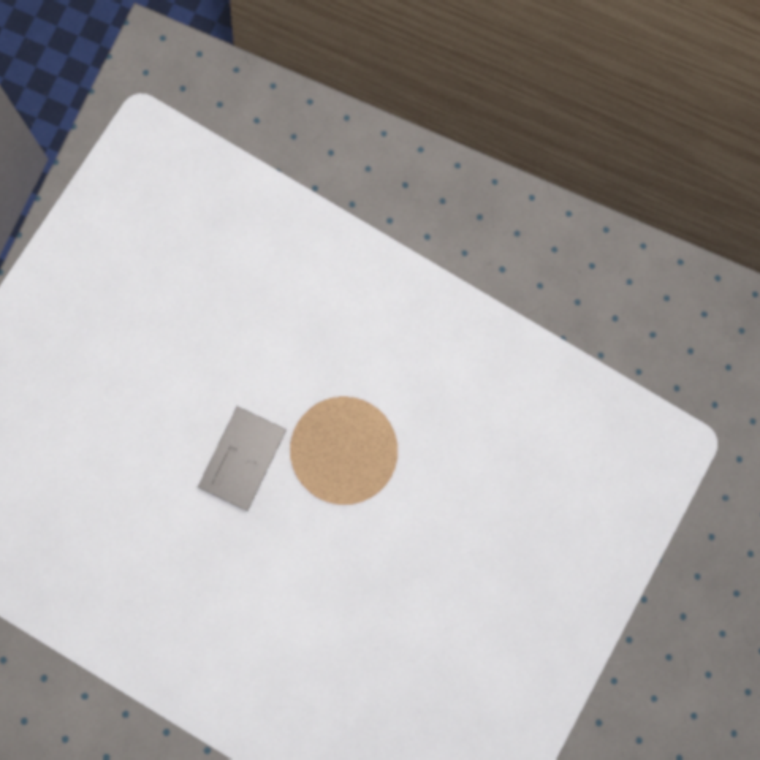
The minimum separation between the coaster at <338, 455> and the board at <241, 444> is 0.5 cm.
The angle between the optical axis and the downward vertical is 10°.
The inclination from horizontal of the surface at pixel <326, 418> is 0°.
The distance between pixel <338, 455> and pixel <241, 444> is 7.8 cm.
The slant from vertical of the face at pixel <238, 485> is 90°.
